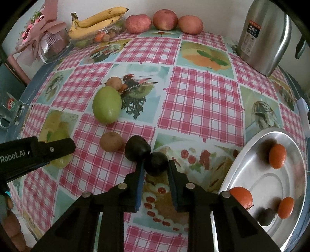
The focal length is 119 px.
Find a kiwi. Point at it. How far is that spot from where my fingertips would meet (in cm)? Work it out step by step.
Where the fingertips would meet: at (155, 166), depth ~ 12.9 cm
Kiwi: at (111, 142), depth ~ 12.5 cm
Forward = object depth - fingertip depth = 12.5 - 12.9 = -0.4 cm
Right of the fingertips ~ -4.8 cm
Down from the fingertips ~ -2.7 cm
Straight-line distance = sqrt(forward**2 + right**2 + down**2) = sqrt((-0.4)**2 + (-4.8)**2 + (-2.7)**2) = 5.5 cm
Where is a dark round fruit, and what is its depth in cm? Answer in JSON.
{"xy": [156, 164], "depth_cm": 11.1}
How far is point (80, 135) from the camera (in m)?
0.154
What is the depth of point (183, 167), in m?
0.127
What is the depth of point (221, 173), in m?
0.119
